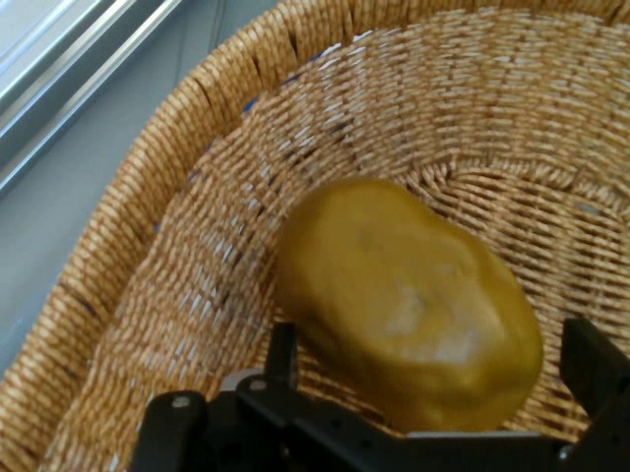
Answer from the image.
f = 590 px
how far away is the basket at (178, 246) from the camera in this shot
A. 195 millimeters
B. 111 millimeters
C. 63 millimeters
A. 195 millimeters
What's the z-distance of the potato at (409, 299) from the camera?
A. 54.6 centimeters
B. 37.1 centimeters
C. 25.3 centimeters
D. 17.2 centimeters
D. 17.2 centimeters
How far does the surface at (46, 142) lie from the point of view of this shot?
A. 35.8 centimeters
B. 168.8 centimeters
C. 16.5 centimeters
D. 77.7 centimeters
A. 35.8 centimeters
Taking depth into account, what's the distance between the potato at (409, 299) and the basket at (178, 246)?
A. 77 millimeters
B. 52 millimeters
A. 77 millimeters
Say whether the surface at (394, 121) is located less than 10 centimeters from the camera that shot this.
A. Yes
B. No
B. No
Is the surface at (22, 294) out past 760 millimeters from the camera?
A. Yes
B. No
B. No
